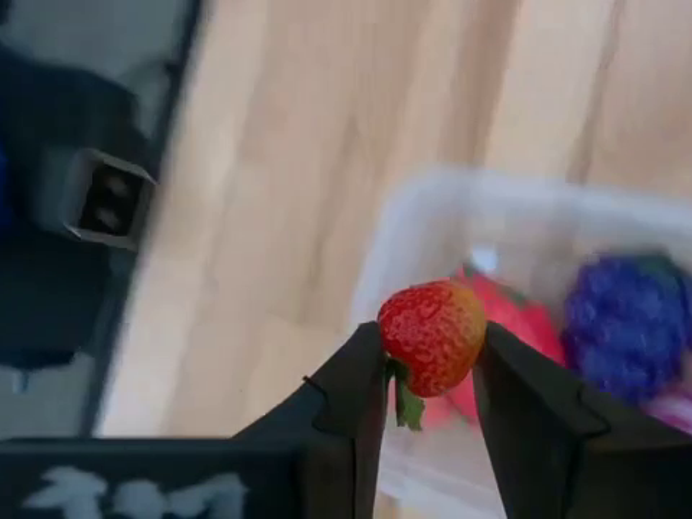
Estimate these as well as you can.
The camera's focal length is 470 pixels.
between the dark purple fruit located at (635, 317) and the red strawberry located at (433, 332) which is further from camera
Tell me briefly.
The dark purple fruit sits farther back.

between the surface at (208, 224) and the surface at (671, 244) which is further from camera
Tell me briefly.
The surface at (208, 224) sits farther back.

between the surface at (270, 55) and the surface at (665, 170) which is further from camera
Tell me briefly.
The surface at (270, 55) sits farther back.

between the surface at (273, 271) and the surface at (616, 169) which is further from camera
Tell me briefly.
The surface at (273, 271) sits farther back.

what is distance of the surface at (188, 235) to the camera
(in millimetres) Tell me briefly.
Roughly 278 millimeters.

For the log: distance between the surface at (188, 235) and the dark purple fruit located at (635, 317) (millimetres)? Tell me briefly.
I get 231 millimeters.

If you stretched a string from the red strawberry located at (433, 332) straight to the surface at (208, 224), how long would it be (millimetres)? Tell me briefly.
Straight line: 210 millimeters.

